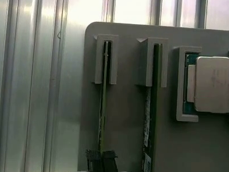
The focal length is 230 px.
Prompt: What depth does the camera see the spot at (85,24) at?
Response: From where the picture was taken, the spot at (85,24) is about 7.3 inches away.

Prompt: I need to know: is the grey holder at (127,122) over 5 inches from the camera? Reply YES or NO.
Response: YES.

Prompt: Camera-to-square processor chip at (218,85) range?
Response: The z-distance from the camera to the square processor chip at (218,85) is 7.2 inches.

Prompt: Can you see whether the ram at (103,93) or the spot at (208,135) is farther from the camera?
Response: Between the ram at (103,93) and the spot at (208,135), the object deeper in the scene is the spot at (208,135).

